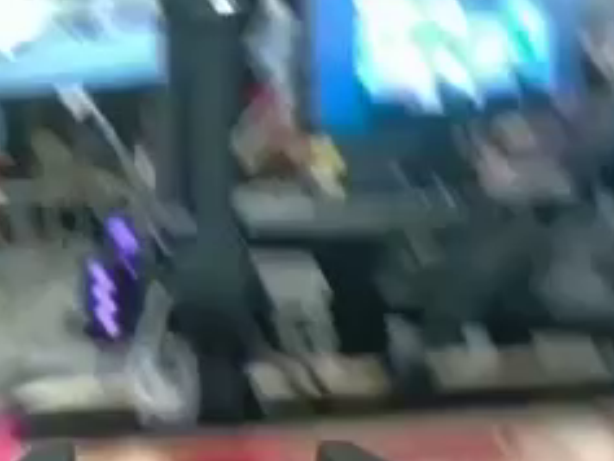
Tell me which of the spot at (369,265) and the spot at (247,332) sits nearer to the lens.
=> spot at (247,332)
Give me the depth of the spot at (485,133). (Unit: cm) Round it. Leave out the unit.
=> 119
What's the straight distance from the spot at (566,293) over to the spot at (483,104), in cm? Round it. Leave out the unit.
=> 43
